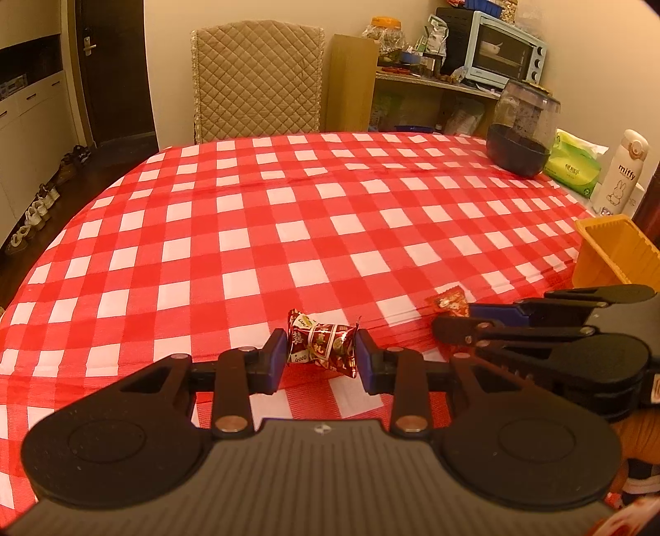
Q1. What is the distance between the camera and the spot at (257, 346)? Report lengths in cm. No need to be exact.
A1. 19 cm

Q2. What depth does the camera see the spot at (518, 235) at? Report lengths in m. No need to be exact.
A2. 0.31 m

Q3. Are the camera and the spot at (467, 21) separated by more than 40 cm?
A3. yes

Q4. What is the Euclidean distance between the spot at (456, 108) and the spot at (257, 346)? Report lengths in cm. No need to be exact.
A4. 137 cm

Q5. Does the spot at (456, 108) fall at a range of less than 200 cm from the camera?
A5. yes

